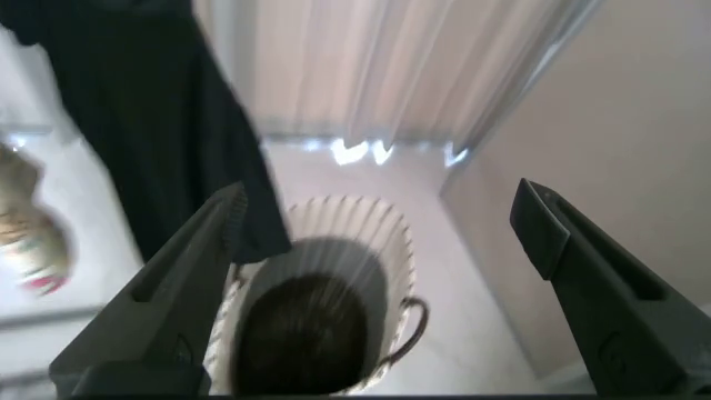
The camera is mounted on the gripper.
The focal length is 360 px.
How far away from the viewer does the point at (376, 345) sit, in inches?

32.8 inches from the camera.

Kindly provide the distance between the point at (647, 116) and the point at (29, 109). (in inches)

Around 71.8 inches.

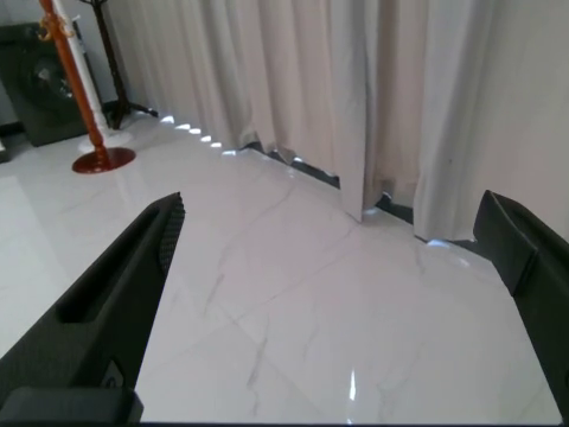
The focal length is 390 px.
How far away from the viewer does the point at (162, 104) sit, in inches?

122.2 inches from the camera.

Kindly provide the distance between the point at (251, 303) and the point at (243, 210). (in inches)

Around 24.9 inches.

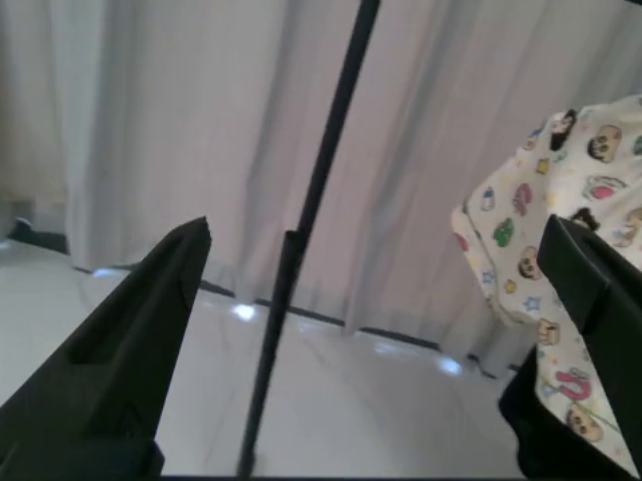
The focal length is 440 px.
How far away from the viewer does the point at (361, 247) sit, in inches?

56.3 inches from the camera.

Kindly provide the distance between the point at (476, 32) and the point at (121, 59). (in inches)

Around 37.7 inches.

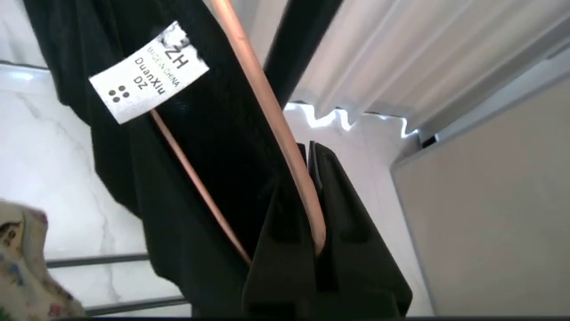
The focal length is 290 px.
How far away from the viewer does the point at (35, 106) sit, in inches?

40.4 inches from the camera.

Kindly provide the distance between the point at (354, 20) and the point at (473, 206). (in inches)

Around 31.3 inches.

